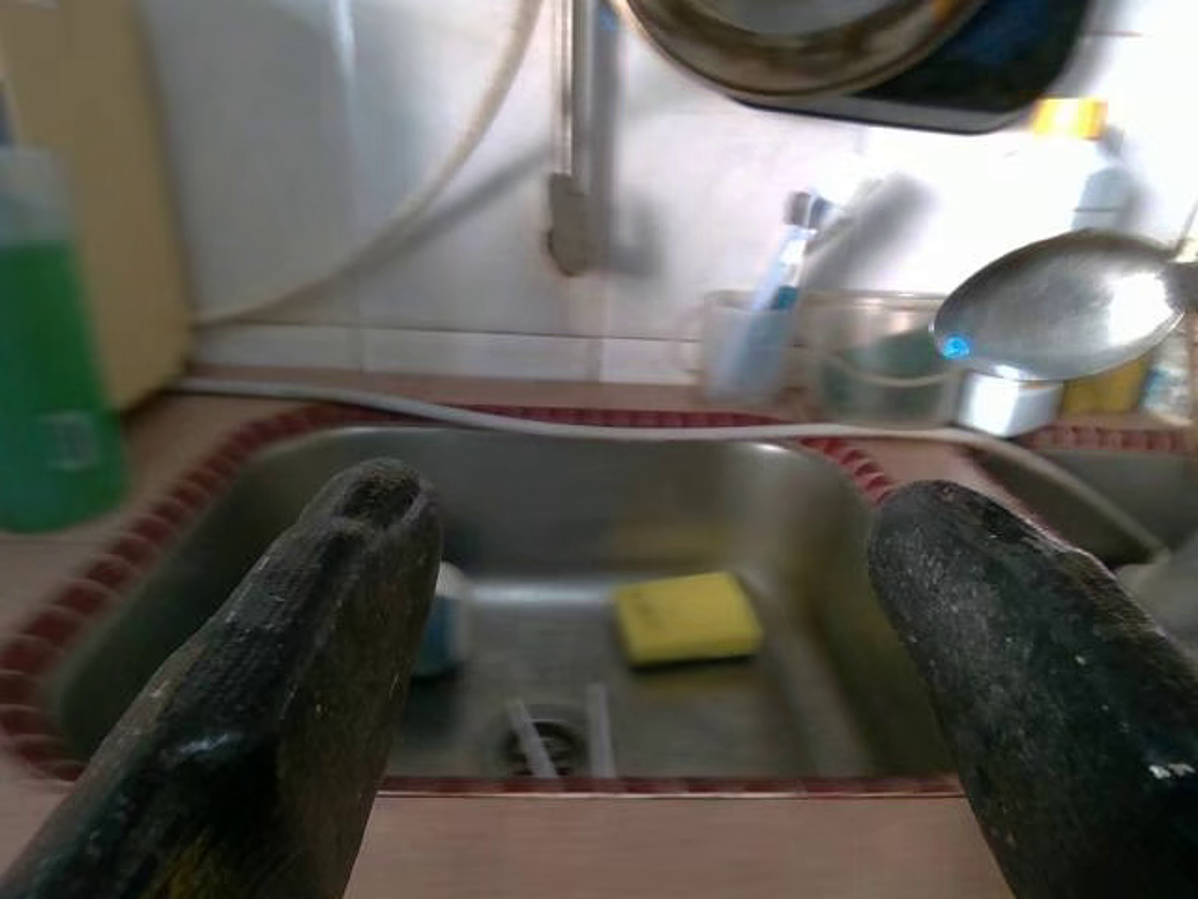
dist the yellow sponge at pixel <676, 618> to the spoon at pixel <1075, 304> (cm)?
~39.4cm
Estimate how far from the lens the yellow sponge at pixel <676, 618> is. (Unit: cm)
~54.4cm
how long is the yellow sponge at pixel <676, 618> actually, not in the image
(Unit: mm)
~98mm
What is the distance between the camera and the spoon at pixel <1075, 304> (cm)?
~19.1cm
